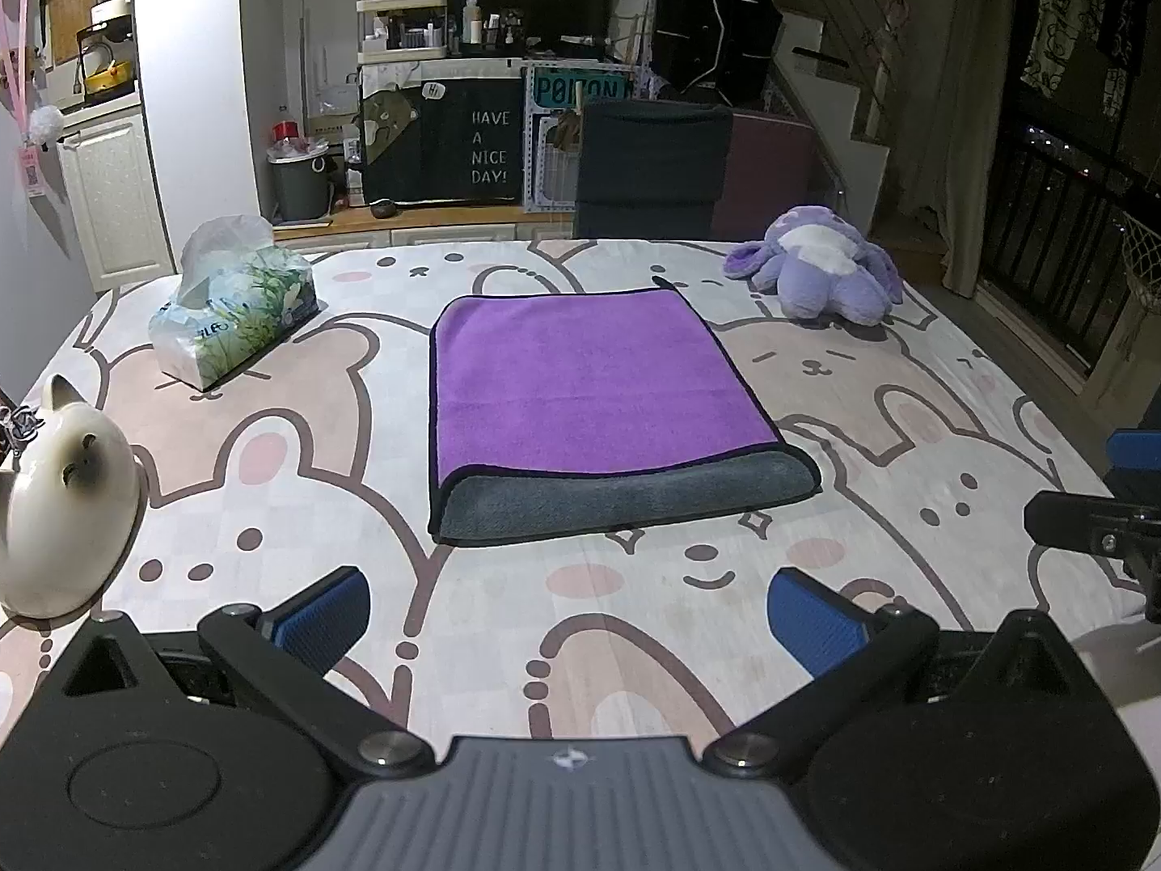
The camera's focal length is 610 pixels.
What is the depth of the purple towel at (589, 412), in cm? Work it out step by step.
Physical span ≈ 28.9 cm
Opposite edges: (432, 419), (758, 405)
Apparent span = √((758 - 432)² + (419 - 405)²) = 326 px
Distance = focal length × physical span / apparent span = 610 × 28.9 / 326 = 54.1 cm
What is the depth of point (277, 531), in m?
0.394
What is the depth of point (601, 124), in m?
1.231
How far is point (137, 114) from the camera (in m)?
1.592
